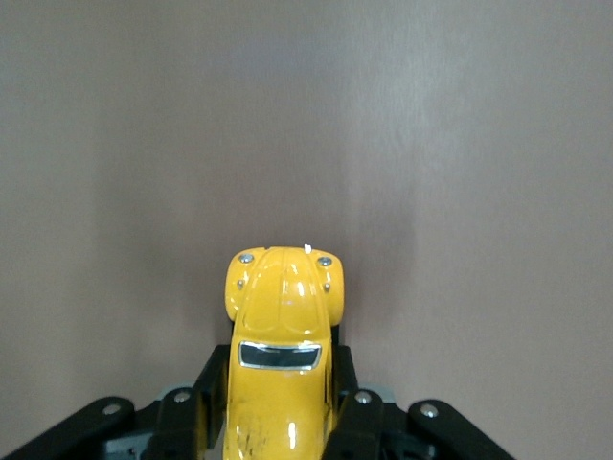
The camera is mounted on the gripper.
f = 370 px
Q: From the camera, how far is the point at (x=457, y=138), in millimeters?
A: 150 millimeters
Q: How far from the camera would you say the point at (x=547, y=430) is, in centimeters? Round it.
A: 15 centimeters
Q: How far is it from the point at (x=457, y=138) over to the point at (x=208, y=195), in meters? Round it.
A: 0.11 meters
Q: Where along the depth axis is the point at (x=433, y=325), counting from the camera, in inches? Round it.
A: 6 inches
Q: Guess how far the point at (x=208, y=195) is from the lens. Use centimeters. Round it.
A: 16 centimeters
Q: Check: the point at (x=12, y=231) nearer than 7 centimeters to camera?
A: No
